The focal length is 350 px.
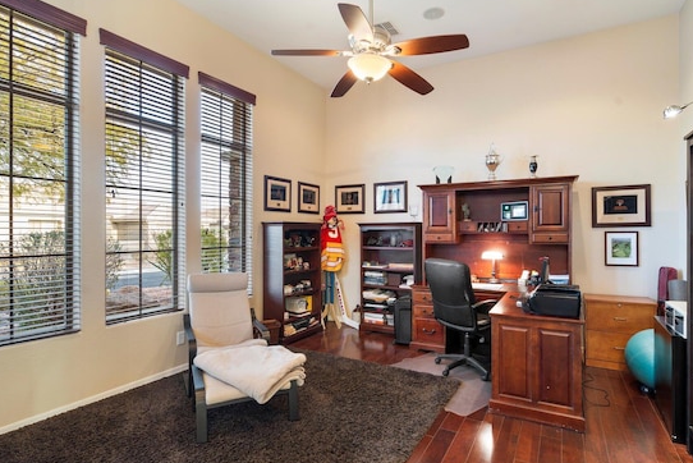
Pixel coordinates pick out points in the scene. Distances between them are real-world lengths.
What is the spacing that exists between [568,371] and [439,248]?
246cm

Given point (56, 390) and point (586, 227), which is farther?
point (586, 227)

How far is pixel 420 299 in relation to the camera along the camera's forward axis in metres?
4.33

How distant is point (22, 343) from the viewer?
2680 mm

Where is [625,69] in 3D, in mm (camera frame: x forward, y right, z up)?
(3854, 3158, 1824)

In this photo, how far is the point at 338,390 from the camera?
3132mm

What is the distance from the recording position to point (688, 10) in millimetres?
3333

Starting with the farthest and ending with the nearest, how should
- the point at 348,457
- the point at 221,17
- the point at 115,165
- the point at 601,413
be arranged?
the point at 221,17 > the point at 115,165 > the point at 601,413 > the point at 348,457

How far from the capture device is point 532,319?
2.60m

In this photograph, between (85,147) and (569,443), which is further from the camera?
(85,147)

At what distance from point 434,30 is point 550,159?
2.08 m

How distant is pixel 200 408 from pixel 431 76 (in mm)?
4787

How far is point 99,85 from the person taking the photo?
10.2 feet

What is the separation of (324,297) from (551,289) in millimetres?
3511

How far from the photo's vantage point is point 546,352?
2556mm

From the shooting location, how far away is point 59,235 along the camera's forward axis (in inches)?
115

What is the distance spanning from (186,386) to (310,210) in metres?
3.03

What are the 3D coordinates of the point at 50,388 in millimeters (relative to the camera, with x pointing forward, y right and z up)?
(2796, -2245, -1193)

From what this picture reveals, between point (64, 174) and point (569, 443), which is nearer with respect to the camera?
point (569, 443)

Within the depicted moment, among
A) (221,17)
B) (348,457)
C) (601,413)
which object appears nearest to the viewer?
(348,457)

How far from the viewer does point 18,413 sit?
2644 millimetres

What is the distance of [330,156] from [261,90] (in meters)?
1.56

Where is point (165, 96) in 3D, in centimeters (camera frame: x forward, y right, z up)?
(367, -181, 136)
